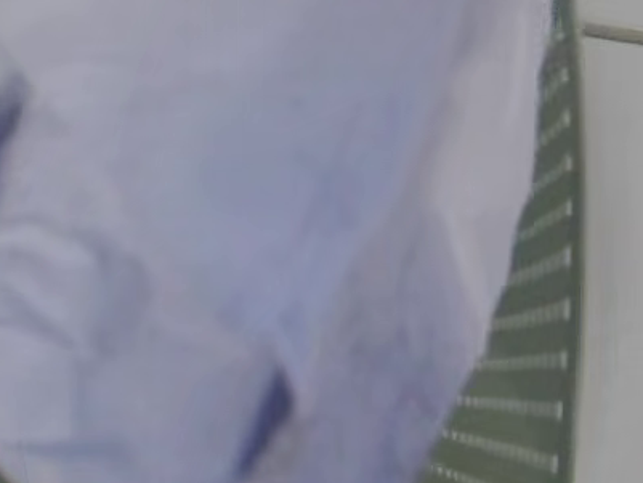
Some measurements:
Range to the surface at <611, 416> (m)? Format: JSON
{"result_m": 0.254}
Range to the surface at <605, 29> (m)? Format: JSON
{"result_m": 0.278}
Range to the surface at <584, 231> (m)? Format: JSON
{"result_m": 0.265}
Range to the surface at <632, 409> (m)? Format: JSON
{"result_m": 0.255}
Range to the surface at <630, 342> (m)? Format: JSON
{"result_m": 0.259}
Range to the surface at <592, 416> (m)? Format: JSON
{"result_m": 0.254}
